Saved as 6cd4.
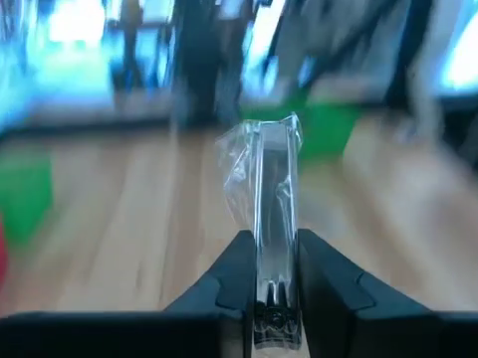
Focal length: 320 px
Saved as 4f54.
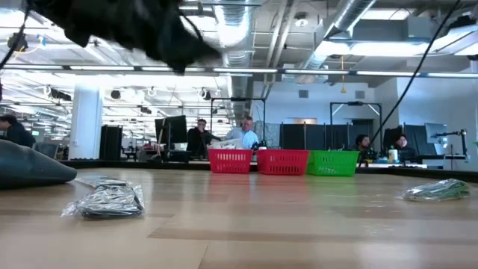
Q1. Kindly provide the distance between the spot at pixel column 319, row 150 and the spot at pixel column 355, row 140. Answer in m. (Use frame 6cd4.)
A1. 0.088 meters.

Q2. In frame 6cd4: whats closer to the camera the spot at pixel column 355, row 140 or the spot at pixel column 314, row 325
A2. The spot at pixel column 314, row 325.

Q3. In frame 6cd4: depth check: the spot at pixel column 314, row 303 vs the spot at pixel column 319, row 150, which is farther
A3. The spot at pixel column 319, row 150.

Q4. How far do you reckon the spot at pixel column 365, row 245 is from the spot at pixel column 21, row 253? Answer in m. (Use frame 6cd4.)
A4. 0.379 meters.

